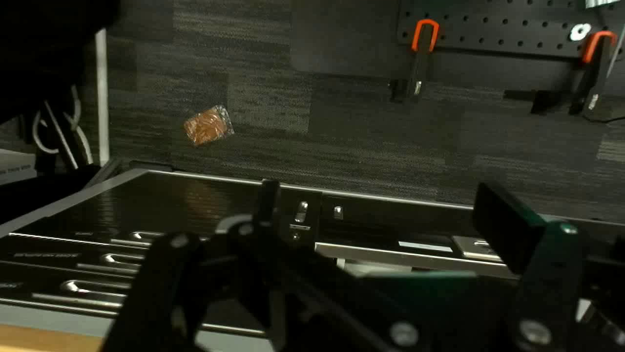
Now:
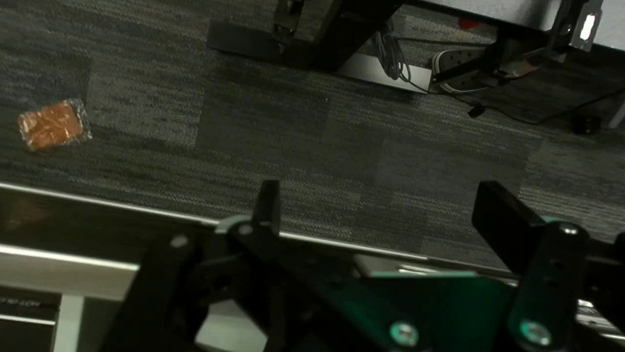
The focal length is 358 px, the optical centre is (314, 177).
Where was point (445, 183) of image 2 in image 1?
[527, 143]
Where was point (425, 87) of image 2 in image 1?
hidden
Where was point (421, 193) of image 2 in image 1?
[504, 154]
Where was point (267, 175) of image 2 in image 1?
[365, 149]
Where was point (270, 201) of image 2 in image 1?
on the gripper
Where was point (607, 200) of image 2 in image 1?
out of view
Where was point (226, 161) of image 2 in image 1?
[330, 144]
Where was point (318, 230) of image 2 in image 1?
[411, 193]
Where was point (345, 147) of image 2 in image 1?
[430, 121]
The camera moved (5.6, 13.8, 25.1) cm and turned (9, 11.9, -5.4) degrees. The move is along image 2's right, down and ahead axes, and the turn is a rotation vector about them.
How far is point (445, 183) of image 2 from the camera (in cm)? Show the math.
In image 1: (527, 143)
Lens distortion: small
Corrected for the turn = (527, 143) rotated by (-9, -11.9, 5.4) degrees = (436, 215)
Parallax in y = 215 - 183 = 32 px
Pixels from centre = 215 - 177 = 38 px
Depth = (focal length × move down - pixels from centre × move ahead) / parallax = (358 × 13.8 - 38 × 25.1) / 32 = (4940.4 - 953.8) / 32 = 3986.6 / 32 = 124.6 cm
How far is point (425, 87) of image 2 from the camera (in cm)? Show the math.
In image 1: hidden, so can't triangulate
Depth by eye ≈ 118.9 cm
